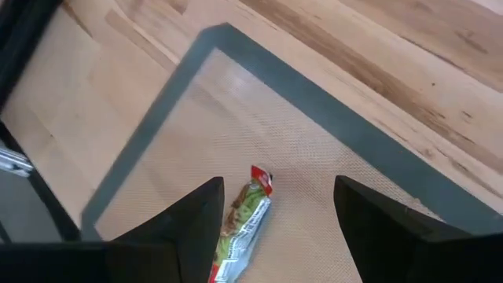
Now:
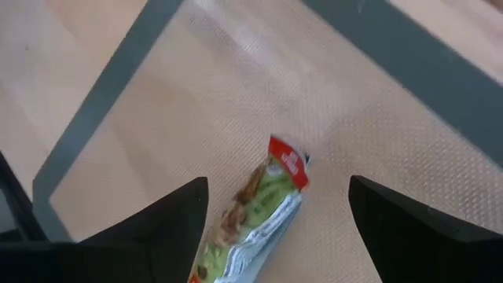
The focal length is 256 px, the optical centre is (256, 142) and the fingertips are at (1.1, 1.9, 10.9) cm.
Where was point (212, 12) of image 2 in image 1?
[210, 90]
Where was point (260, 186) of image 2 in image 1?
[246, 196]
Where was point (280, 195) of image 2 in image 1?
[257, 200]
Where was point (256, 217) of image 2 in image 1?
[245, 215]
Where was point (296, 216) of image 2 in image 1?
[268, 212]
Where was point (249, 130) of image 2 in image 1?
[238, 163]
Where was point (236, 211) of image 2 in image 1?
[233, 213]
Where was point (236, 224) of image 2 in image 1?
[233, 221]
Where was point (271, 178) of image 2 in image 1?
[252, 191]
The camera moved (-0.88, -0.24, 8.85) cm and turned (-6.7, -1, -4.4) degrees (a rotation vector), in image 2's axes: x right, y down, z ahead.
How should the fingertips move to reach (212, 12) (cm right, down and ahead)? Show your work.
In image 1: (210, 90)
Lens distortion: small
Without the rotation = (210, 90) rotated by (6.7, 1, 4.4) degrees = (219, 55)
Parallax in y = 55 − 12 = 43 px
Pixels from centre = 55 − 142 = -87 px
Depth = (focal length × move down − pixels from centre × move ahead) / parallax = (256 × (-0.24) − (-87) × 8.85) / 43 = (-61.44 − (-769.95)) / 43 = 708.51 / 43 = 16.5 cm
Right of the camera = (x − centre x) × depth / focal length = (212 − 256) × 16.5 / 256 = -2.8 cm
Down from the camera = (y − centre y) × depth / focal length = (12 − 142) × 16.5 / 256 = -8.4 cm
From the fingertips = (right, down, depth) − fingertips = (-2.8, -8.4, 16.5) − (1.1, 1.9, 10.9) = (-3.9, -10.3, 5.6) cm
Between the fingers? no
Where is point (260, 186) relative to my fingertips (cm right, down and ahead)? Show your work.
In image 1: (246, 196)
Lens distortion: small
Without the rotation = (246, 196) rotated by (6.7, 1, 4.4) degrees = (248, 165)
Parallax in y = 165 − 186 = -21 px
Pixels from centre = 165 − 142 = 23 px
Depth = (focal length × move down − pixels from centre × move ahead) / parallax = (256 × (-0.24) − 23 × 8.85) / (-21) = (-61.44 − 203.55) / (-21) = -264.99 / (-21) = 12.6 cm
Right of the camera = (x − centre x) × depth / focal length = (260 − 256) × 12.6 / 256 = 0.2 cm
Down from the camera = (y − centre y) × depth / focal length = (186 − 142) × 12.6 / 256 = 2.2 cm
From the fingertips = (right, down, depth) − fingertips = (0.2, 2.2, 12.6) − (1.1, 1.9, 10.9) = (-0.9, 0.3, 1.7) cm
Between the fingers? maybe
